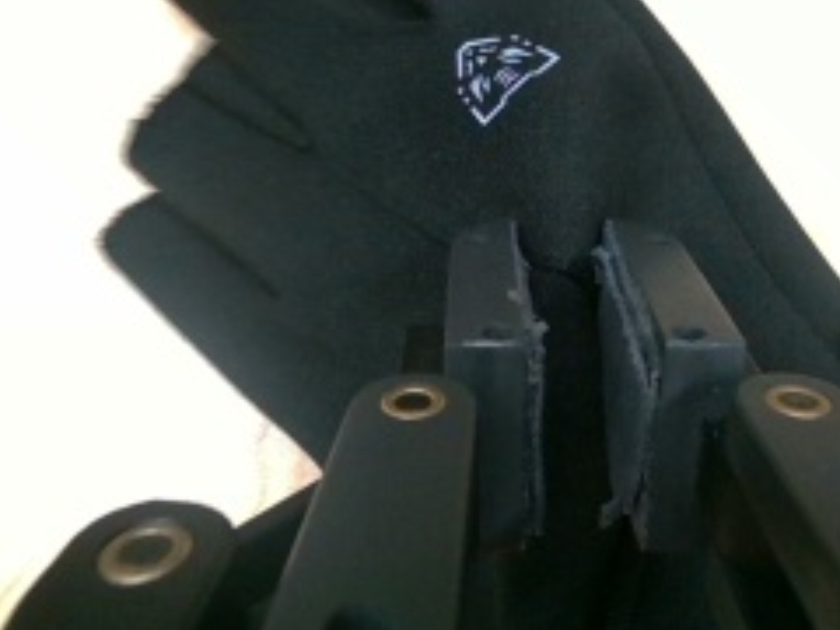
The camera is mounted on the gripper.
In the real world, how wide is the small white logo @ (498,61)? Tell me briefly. The small white logo @ (498,61) is approximately 0.5 inches in width.
